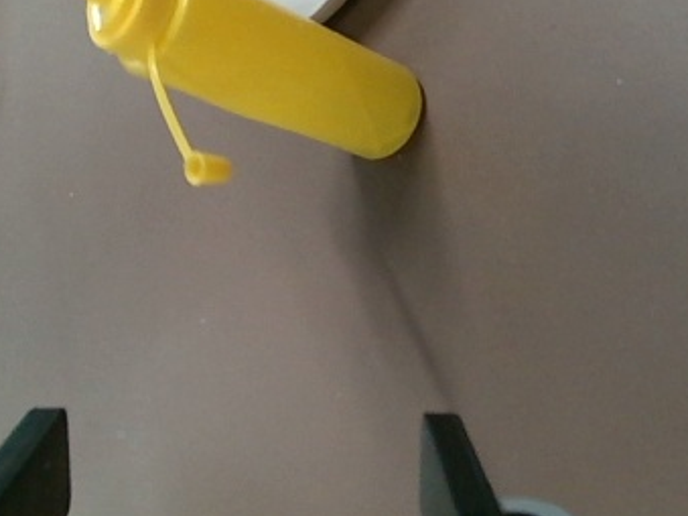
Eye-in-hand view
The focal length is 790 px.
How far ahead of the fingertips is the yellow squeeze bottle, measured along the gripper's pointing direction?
0.116 m
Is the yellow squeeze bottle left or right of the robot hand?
left
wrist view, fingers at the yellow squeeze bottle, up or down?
up
